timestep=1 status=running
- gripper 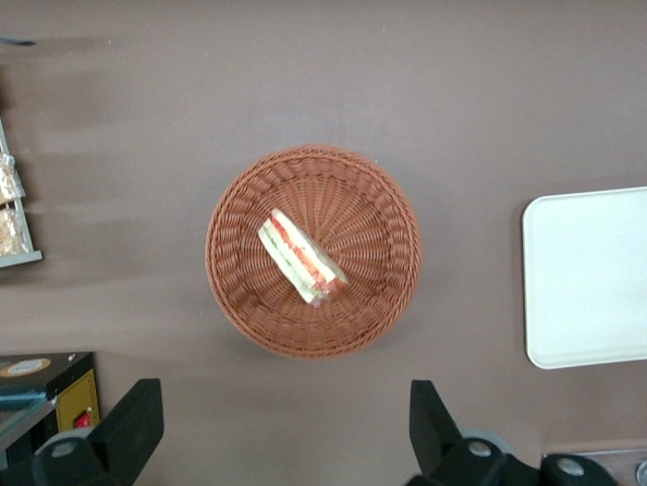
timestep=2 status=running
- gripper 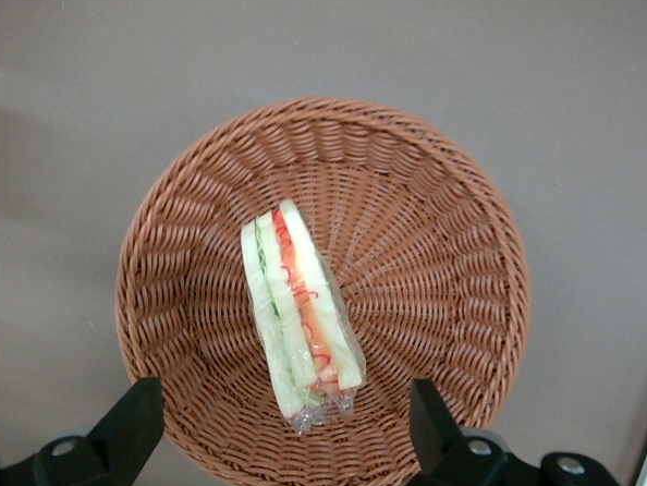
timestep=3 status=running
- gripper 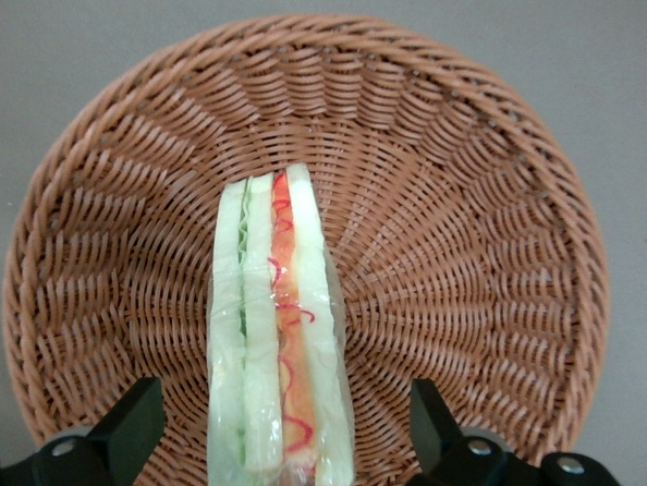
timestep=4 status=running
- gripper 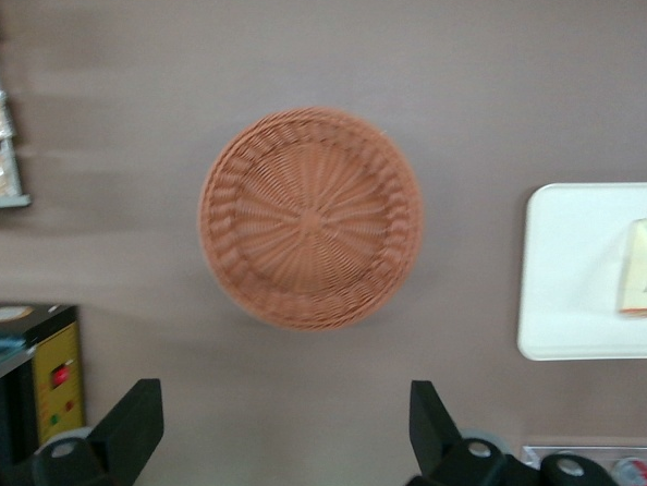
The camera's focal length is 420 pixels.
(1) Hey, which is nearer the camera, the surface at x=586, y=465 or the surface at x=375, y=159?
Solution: The surface at x=586, y=465.
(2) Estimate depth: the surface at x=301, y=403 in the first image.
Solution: 65.5 centimetres.
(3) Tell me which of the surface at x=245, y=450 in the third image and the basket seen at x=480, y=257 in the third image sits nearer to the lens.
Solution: The surface at x=245, y=450 in the third image.
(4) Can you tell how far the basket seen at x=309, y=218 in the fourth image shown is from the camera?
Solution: 59.6 centimetres.
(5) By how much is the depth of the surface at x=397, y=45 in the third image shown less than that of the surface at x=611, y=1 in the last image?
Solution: 38.3 centimetres.
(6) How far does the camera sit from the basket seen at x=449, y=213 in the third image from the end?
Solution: 32.3 centimetres.
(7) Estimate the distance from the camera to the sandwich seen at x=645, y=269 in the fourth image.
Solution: 62.6 centimetres.
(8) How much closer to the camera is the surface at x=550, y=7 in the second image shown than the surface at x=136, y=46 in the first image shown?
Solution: 24.9 centimetres.
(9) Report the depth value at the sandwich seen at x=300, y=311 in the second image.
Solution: 24.9 centimetres.
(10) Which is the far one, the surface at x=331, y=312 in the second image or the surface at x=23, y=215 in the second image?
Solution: The surface at x=23, y=215 in the second image.
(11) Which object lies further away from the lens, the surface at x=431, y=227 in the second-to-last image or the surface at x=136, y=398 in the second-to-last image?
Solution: The surface at x=431, y=227 in the second-to-last image.
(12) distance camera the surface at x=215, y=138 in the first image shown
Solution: 60.9 centimetres.
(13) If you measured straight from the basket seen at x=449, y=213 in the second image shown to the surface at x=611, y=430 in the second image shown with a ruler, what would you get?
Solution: 24.8 centimetres.
